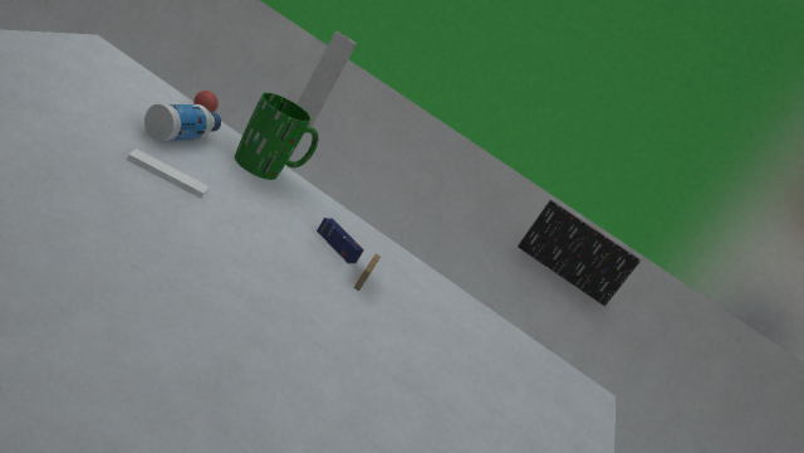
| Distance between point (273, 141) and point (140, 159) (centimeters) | 21 centimeters |
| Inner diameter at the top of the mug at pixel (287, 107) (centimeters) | 8 centimeters |
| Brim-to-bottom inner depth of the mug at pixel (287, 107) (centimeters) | 11 centimeters |
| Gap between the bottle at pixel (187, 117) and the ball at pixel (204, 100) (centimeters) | 6 centimeters |
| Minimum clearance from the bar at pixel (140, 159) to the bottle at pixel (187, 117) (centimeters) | 7 centimeters |
